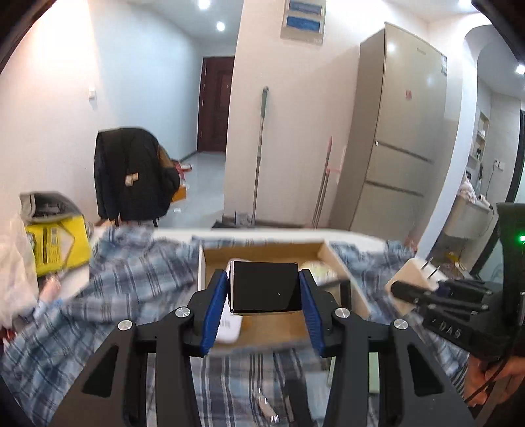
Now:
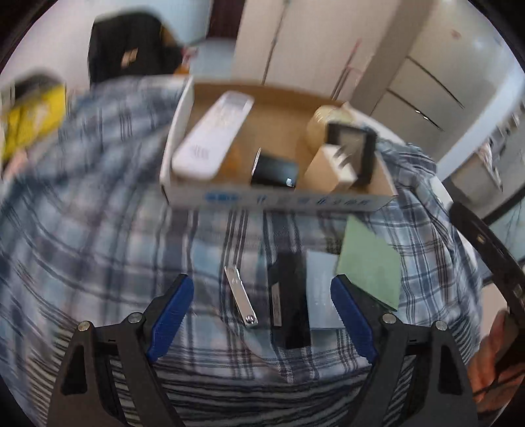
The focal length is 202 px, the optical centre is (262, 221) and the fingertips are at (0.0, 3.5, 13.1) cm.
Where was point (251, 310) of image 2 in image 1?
[273, 414]
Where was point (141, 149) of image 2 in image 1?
[172, 304]
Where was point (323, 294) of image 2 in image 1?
[320, 398]
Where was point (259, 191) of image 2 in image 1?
[268, 343]
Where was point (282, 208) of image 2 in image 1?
[285, 348]
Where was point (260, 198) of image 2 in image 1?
[270, 346]
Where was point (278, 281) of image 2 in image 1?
[287, 396]
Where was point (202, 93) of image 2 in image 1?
[211, 257]
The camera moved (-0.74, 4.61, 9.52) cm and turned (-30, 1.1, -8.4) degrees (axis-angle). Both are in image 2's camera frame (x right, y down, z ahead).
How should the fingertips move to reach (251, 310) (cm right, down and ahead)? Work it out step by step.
In image 1: (273, 414)
Lens distortion: too large to triangulate
Depth by eye ≈ 13.8 cm
Right of the camera ≈ -0.8 cm
Down from the camera ≈ 6.5 cm
Offset = (right, down, depth) − fingertips = (-0.8, 6.5, 13.8) − (0.0, 3.5, 13.1) = (-0.8, 3.0, 0.7) cm
Between the fingers? no
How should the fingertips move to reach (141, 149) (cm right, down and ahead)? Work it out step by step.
In image 1: (172, 304)
Lens distortion: too large to triangulate
Depth by eye ≈ 18.5 cm
Right of the camera ≈ -13.5 cm
Down from the camera ≈ -8.0 cm
Offset = (right, down, depth) − fingertips = (-13.5, -8.0, 18.5) − (0.0, 3.5, 13.1) = (-13.5, -11.5, 5.4) cm
Between the fingers? no
